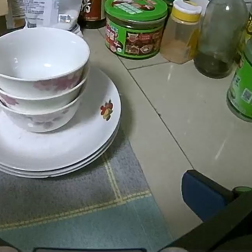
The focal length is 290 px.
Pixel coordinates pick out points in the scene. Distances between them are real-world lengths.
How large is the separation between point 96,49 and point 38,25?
112mm

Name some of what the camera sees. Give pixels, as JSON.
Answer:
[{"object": "stacked bowls", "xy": [37, 78]}]

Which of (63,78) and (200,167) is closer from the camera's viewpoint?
(63,78)

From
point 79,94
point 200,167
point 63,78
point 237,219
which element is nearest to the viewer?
point 237,219

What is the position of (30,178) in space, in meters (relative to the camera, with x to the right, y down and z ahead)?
(-0.101, 0.057, 0.294)

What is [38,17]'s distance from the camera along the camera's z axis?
0.46 meters

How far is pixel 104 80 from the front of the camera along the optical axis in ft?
1.14

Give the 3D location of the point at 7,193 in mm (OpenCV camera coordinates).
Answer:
(-121, 72, 278)

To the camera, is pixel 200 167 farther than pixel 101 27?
No

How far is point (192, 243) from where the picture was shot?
6.2 cm

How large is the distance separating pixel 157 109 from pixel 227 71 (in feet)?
0.51

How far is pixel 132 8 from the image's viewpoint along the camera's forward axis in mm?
422

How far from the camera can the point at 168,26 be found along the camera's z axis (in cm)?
43.4

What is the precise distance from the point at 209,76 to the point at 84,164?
26.8 cm

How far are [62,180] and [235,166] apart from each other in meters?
0.20

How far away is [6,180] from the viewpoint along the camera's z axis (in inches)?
11.31

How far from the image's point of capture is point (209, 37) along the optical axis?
41.7 cm

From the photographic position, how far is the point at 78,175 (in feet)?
1.00
